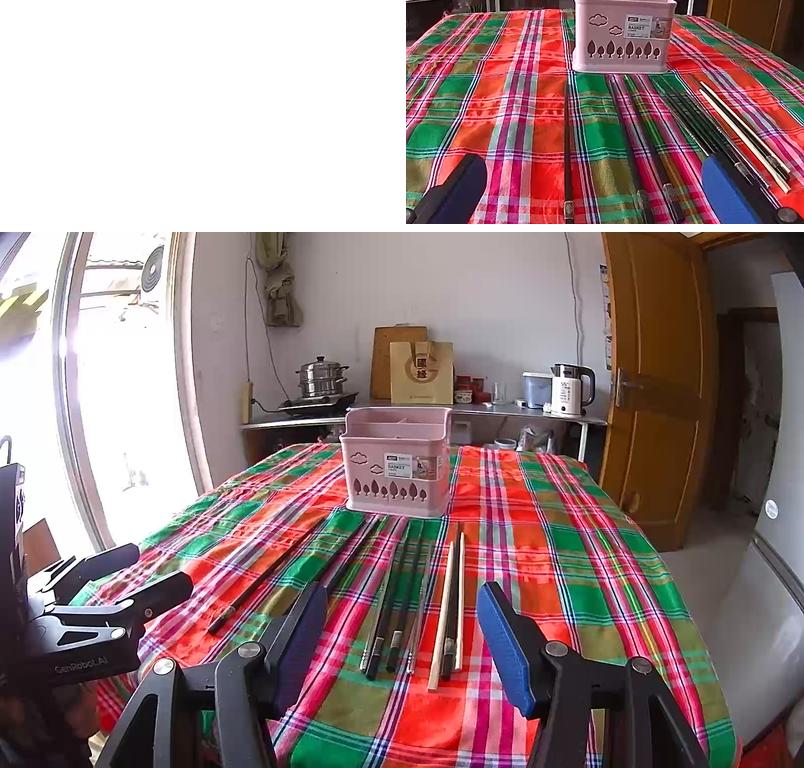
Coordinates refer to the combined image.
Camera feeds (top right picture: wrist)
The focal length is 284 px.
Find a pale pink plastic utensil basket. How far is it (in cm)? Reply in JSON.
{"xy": [622, 26], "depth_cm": 39.9}
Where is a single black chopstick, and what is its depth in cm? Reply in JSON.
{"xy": [568, 175], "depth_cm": 23.5}
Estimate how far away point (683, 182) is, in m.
0.230
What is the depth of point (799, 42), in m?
2.829
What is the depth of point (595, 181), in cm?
23.1
